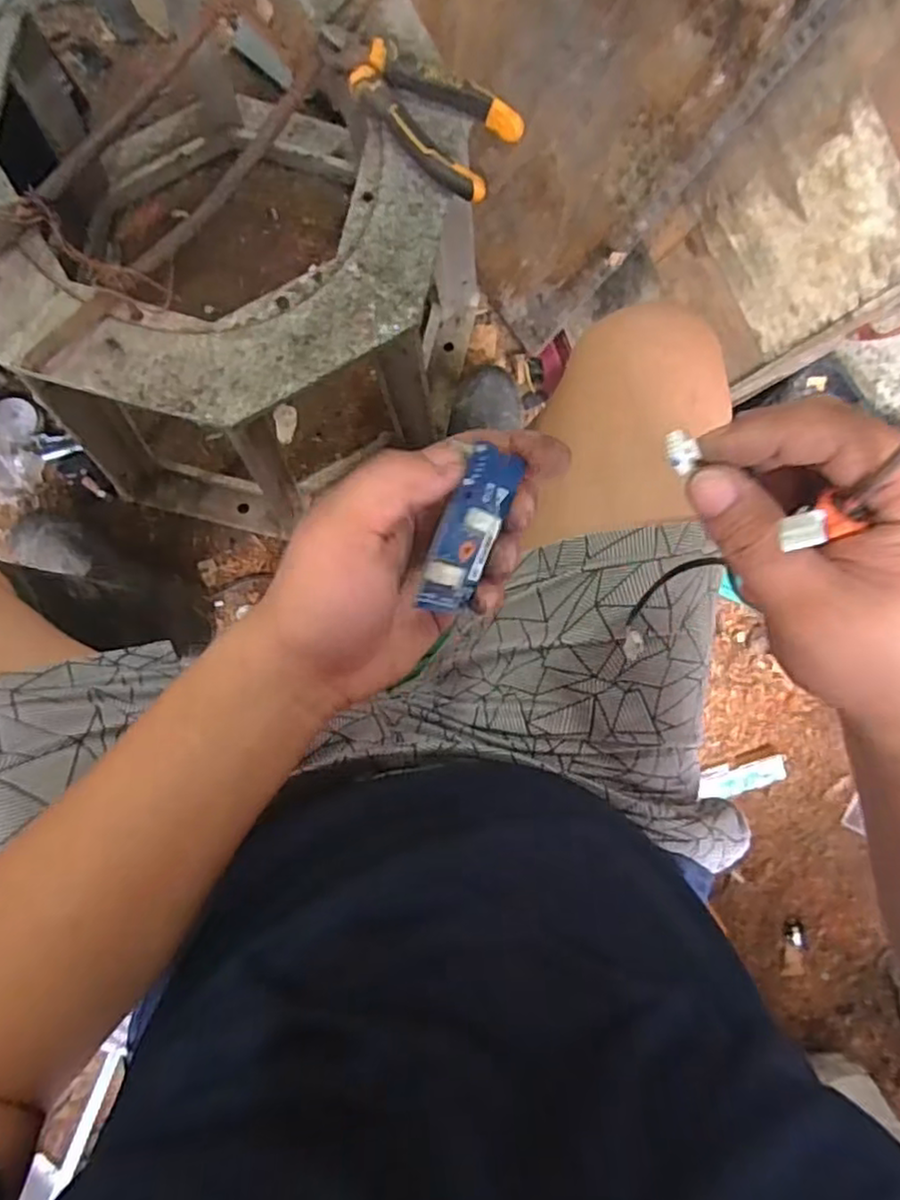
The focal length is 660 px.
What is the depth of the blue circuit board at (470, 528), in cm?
25.8
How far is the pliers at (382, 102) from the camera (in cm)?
48.9
